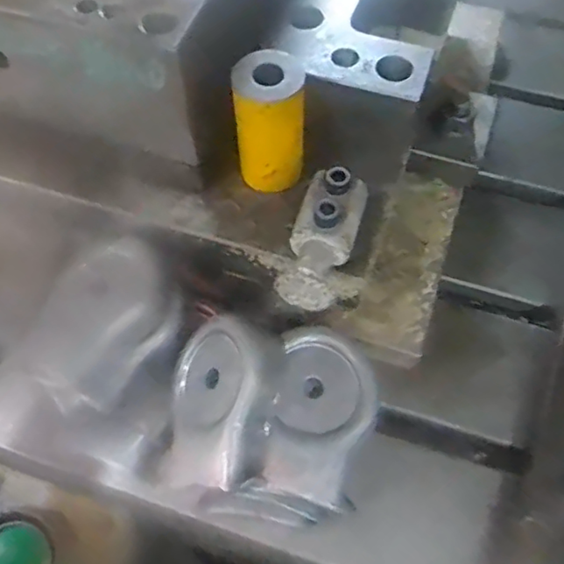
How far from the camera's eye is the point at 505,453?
0.548 m

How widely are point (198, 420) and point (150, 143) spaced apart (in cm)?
22.2

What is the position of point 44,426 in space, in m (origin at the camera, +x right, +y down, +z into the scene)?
(-0.206, 0.125, 0.525)

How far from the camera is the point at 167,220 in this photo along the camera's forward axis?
488mm

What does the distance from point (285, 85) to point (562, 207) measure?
368 millimetres

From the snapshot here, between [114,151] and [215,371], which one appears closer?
[215,371]

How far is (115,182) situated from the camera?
0.506 meters

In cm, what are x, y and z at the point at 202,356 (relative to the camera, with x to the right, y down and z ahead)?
(-6.1, 5.7, 46.3)

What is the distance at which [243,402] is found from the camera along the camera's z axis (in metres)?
0.414

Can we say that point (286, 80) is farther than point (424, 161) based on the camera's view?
No

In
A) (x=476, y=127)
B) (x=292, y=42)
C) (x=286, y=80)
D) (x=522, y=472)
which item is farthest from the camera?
(x=476, y=127)

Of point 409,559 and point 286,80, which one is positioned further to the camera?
point 409,559

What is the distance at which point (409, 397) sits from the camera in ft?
1.912

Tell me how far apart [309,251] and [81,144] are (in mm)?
227

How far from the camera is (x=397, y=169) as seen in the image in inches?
19.81

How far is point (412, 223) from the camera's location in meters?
0.594

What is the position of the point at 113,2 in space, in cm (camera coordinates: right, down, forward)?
(-10.9, -18.2, 39.2)

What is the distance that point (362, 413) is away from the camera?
1.474 ft

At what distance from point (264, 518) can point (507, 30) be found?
2.162ft

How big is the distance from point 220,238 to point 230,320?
0.222 ft

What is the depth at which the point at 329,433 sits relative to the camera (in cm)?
44.5

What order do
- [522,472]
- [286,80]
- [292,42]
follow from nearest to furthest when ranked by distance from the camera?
[286,80]
[292,42]
[522,472]

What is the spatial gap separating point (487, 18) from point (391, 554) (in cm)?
62.1
